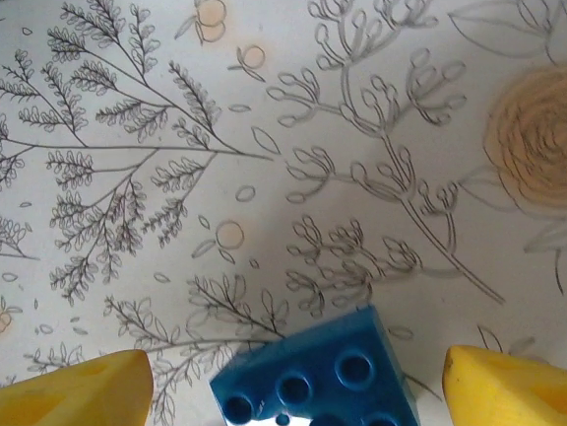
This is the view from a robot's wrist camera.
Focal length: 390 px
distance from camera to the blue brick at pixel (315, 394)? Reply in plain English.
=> In camera coordinates, the blue brick at pixel (315, 394) has a depth of 9.4 cm.
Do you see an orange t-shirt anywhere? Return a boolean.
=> False
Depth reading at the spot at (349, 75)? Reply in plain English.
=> Along the camera's viewing axis, the spot at (349, 75) is 11.2 cm out.
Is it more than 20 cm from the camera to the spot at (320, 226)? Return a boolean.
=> False
